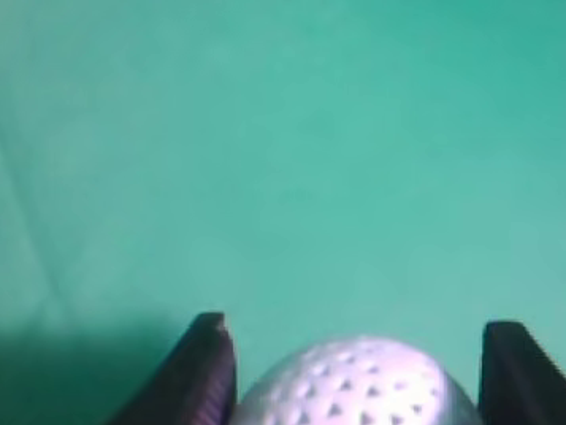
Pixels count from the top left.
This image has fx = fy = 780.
What distance separates the green table @ (374,80) from the camera?
About 10.8 in.
how far away is the spot at (290,45) from the camera in this shot
About 11.4 in.
the depth at the spot at (29,311)?
About 9.1 in.
The spot at (558,243) — depth?
About 9.0 in.
Is the gap between the camera and the spot at (435,408) smaller than 1.7 in? Reply YES or NO.
NO.
Of the two, the spot at (368,287) and the spot at (319,5), which one is farther back?
The spot at (319,5).
Camera distance of the spot at (349,238)?
About 9.3 in.
